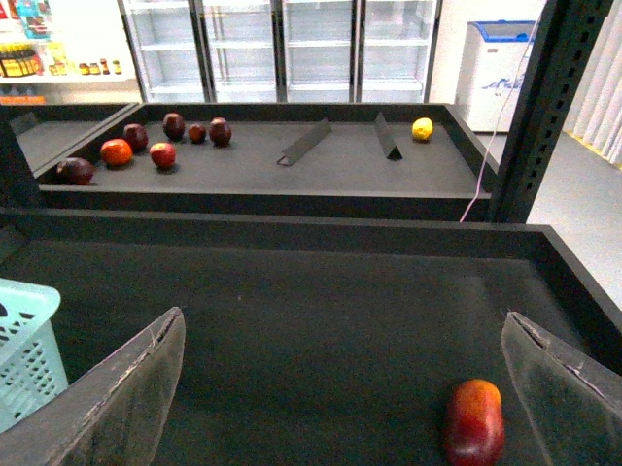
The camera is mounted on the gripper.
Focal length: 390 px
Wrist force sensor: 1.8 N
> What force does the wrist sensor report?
The wrist force sensor reads 1.8 N.
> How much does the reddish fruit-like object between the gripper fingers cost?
Can't tell from the photo
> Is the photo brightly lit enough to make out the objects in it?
Yes, clear enough
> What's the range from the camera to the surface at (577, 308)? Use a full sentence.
From the lens, the surface at (577, 308) is about 63.2 centimeters away.
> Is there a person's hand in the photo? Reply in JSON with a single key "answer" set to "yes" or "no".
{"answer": "no"}
